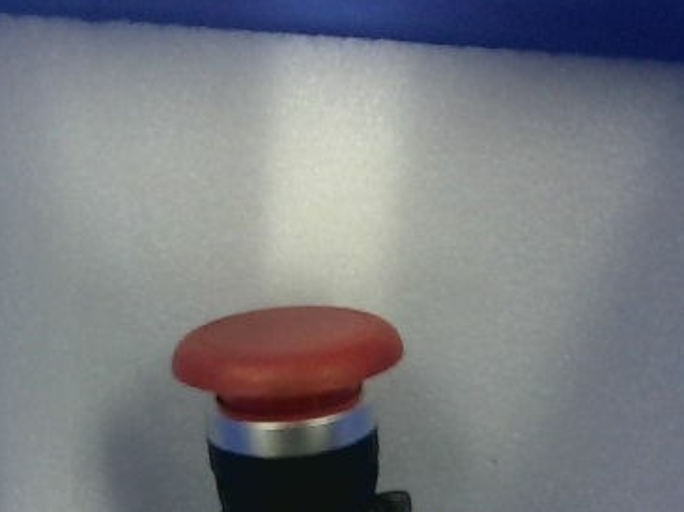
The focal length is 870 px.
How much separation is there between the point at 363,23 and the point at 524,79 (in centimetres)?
3.3

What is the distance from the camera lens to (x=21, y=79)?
0.16m

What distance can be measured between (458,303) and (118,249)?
6.8 centimetres

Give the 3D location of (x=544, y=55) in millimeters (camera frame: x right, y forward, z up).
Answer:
(38, 172, 38)

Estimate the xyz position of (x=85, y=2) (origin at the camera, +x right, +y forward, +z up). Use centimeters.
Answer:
(-4.7, 15.8, 4.6)

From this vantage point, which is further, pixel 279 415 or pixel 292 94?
pixel 292 94

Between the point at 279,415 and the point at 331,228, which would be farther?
the point at 331,228

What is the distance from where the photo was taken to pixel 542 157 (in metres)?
0.17

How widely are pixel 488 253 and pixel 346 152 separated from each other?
0.112 feet

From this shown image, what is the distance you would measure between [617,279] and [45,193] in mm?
113

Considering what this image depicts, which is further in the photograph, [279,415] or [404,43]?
[404,43]

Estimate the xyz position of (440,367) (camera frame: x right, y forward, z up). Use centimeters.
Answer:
(1.9, 17.5, -2.2)

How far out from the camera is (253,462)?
0.14 m

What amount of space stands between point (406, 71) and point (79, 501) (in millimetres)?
107

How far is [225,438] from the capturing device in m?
0.14

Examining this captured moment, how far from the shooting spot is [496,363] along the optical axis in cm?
17.5

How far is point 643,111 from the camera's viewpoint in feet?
0.57

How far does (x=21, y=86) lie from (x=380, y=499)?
103 millimetres

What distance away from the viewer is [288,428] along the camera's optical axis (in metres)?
0.14

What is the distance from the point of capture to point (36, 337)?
0.17m

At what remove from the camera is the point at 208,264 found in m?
0.17
